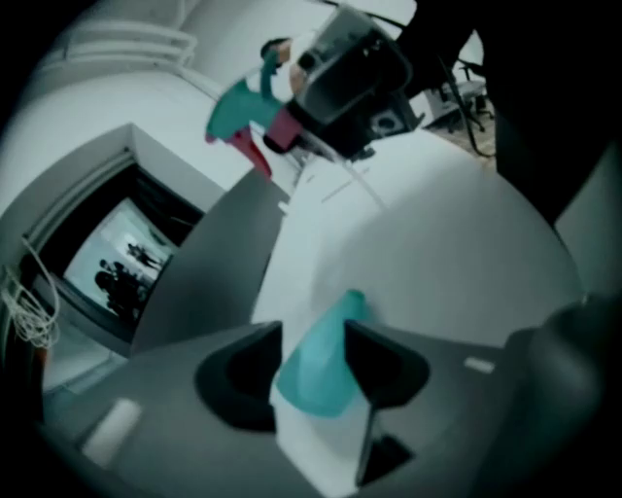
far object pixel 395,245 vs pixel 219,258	pixel 219,258
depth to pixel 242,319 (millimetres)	330
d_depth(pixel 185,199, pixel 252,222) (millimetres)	197
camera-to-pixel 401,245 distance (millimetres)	191
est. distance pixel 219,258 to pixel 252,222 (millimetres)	175
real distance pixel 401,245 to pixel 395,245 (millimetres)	10
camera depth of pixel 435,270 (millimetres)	142
